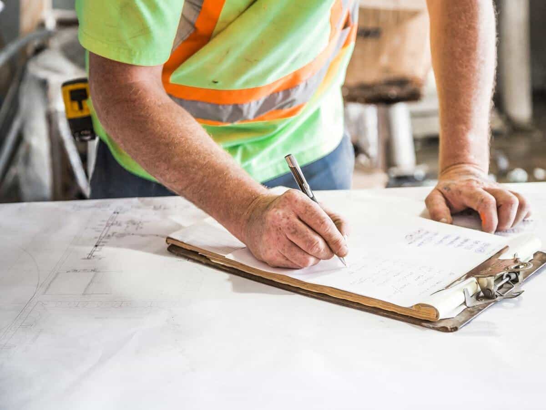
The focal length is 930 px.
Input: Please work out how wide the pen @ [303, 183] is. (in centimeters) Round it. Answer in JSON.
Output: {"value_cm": 1}
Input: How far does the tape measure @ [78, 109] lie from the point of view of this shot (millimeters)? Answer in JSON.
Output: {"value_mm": 1234}
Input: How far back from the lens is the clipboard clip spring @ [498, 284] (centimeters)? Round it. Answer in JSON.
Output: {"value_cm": 85}
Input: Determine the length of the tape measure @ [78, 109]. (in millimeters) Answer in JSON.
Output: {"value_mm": 82}
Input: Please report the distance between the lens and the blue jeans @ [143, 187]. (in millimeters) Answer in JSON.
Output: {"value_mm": 1245}
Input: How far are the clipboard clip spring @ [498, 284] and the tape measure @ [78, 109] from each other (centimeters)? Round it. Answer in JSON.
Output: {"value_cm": 64}
